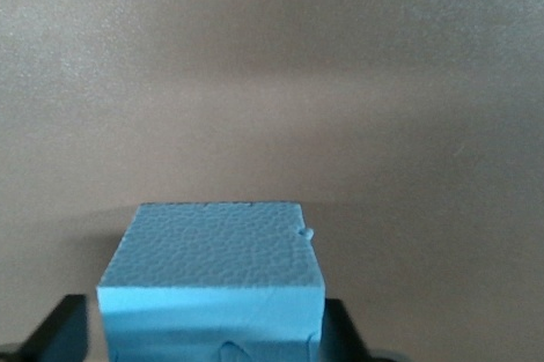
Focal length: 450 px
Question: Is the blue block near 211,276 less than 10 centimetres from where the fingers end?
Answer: yes

